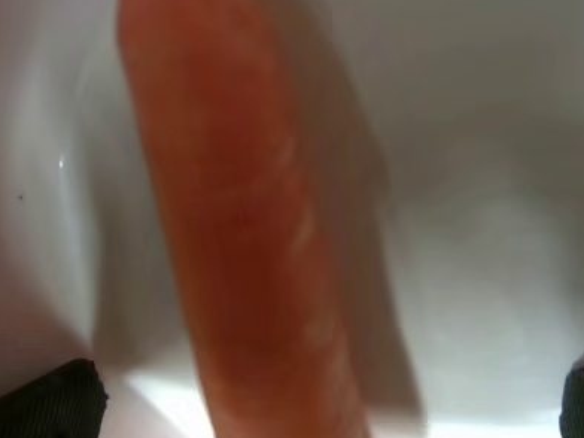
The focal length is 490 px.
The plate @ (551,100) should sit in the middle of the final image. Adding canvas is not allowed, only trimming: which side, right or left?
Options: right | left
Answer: left
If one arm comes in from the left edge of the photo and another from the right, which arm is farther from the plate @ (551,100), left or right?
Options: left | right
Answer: left
